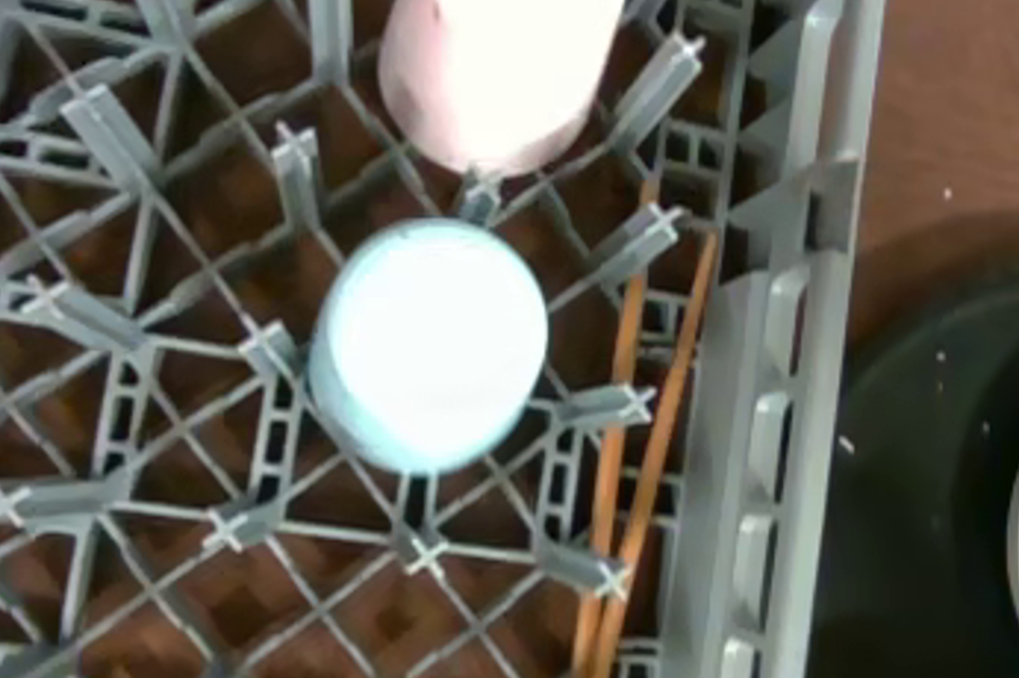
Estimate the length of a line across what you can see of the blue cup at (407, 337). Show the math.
Actual size ≈ 5.8 cm
Opposite edges: (326, 305), (533, 388)
Size in the image = √((533 - 326)² + (388 - 305)²) = 223 px
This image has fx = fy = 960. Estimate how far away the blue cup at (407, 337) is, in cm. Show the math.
Distance from the camera = focal length × actual size / size in the image = 960 × 5.8 / 223 = 25.0 cm
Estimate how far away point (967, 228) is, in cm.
41.9
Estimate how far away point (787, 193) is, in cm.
32.3
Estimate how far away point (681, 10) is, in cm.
37.4
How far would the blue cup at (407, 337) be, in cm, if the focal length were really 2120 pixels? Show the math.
Distance from the camera = focal length × actual size / size in the image = 2120 × 5.8 / 223 = 55.1 cm
